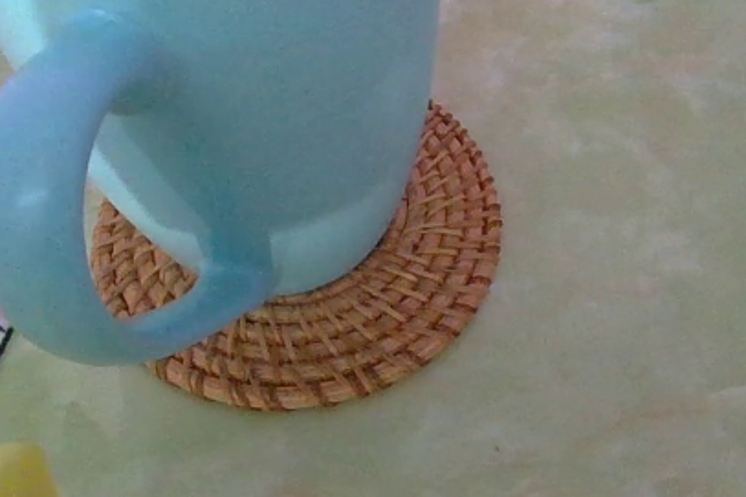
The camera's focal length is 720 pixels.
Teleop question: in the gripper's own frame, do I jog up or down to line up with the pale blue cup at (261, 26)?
up
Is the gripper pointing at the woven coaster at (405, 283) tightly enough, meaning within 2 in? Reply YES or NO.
YES
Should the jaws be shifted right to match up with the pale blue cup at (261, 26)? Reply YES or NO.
NO
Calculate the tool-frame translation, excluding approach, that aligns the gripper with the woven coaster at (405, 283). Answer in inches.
0.1 in right, then 0.9 in down
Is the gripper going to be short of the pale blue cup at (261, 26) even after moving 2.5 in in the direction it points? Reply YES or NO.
NO
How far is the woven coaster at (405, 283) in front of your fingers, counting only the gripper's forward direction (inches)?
about 3.2 in
